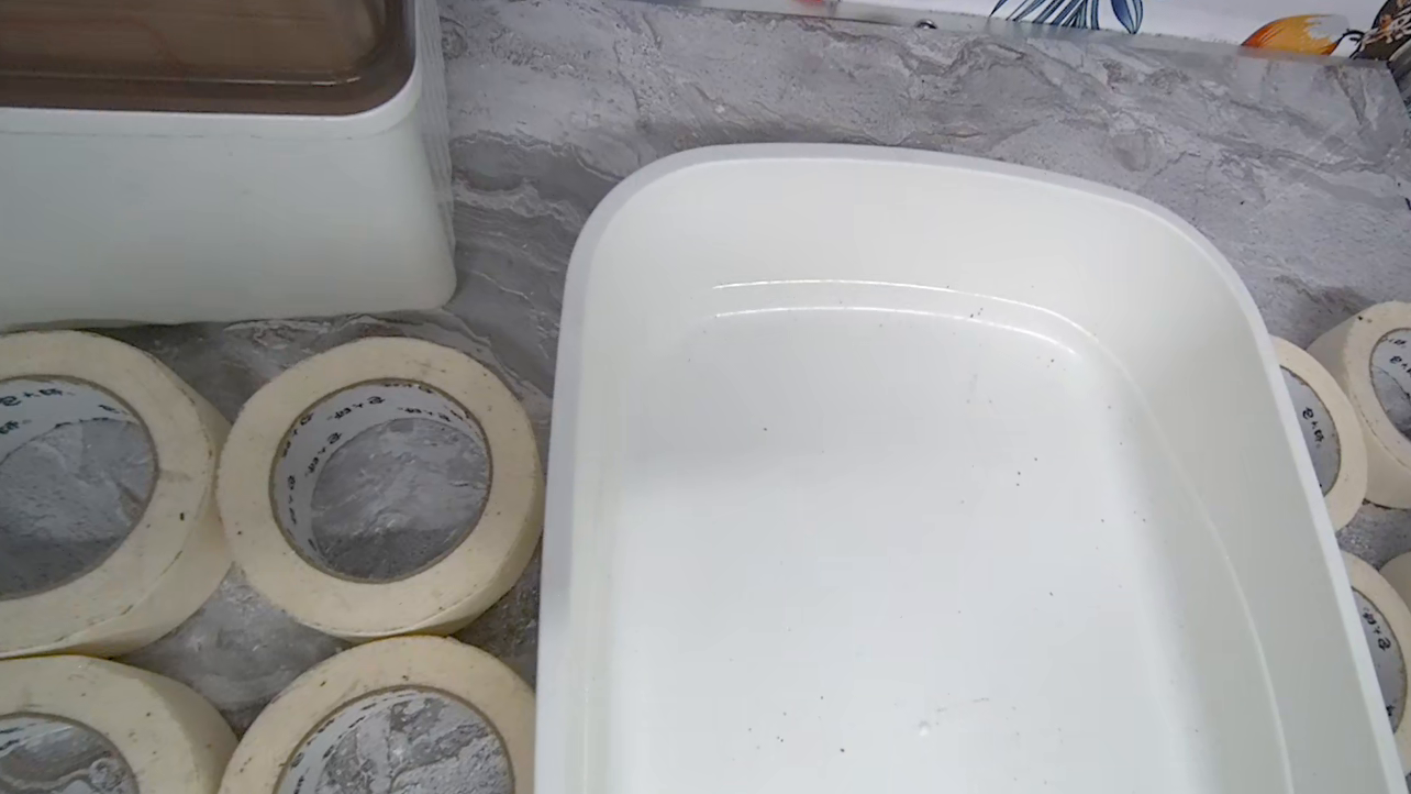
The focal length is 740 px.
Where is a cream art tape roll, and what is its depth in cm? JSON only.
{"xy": [22, 385], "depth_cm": 27.8}
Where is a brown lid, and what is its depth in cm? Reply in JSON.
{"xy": [169, 0], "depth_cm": 20.1}
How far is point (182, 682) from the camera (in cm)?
28.8
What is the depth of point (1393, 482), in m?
0.430
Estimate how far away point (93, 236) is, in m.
0.263
